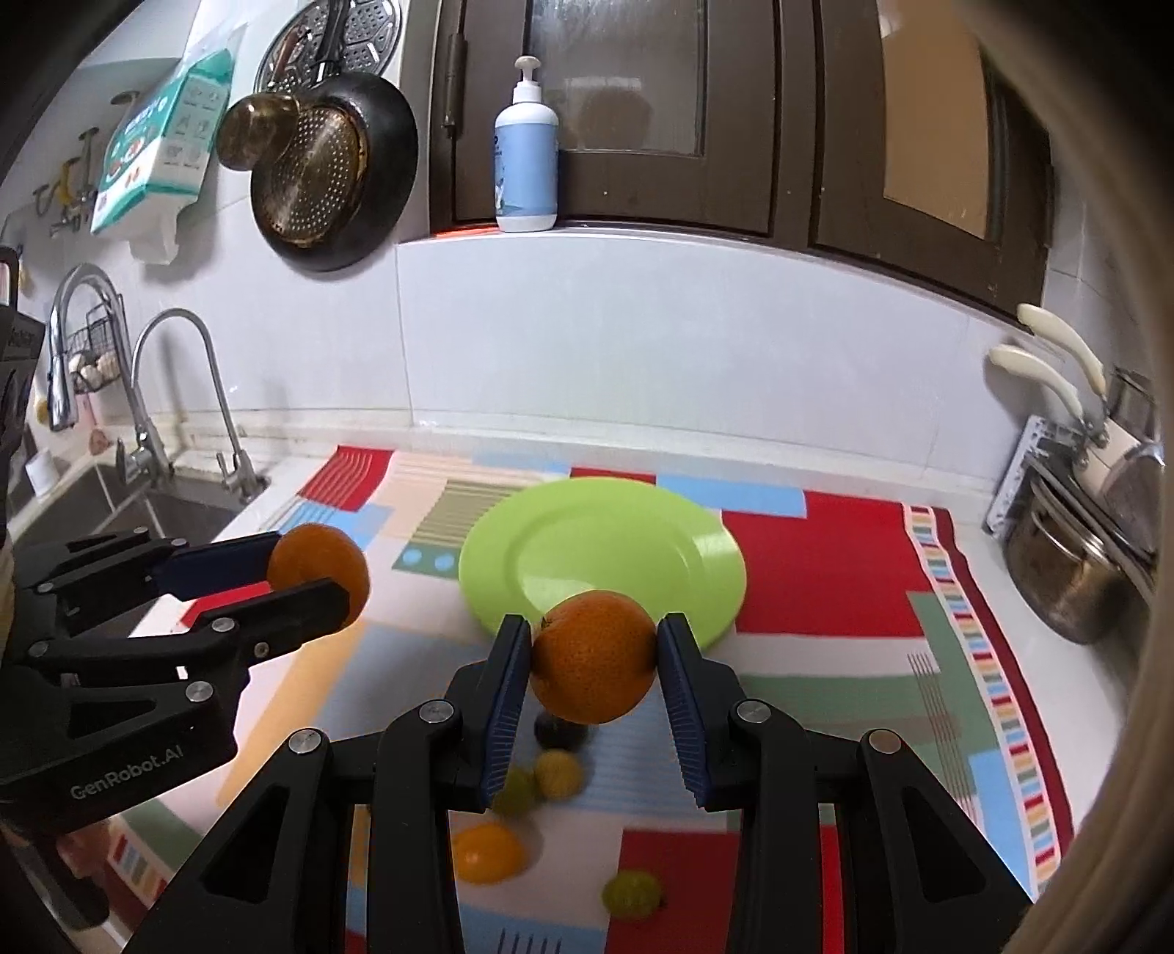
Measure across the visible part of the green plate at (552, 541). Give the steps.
True span ≈ 22.1 cm
Edge pixels: (462, 548), (744, 569)
Apparent span = √((744 − 462)² + (569 − 548)²) = 283 px
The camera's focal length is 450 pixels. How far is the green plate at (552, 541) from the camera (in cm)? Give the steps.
Depth = focal length × true span / apparent span = 450 × 22.1 / 283 = 35.1 cm
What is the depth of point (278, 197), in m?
0.29
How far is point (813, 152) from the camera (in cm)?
31.1
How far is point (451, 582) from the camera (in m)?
0.34
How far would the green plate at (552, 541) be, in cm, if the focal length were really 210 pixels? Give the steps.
Depth = focal length × true span / apparent span = 210 × 22.1 / 283 = 16.4 cm
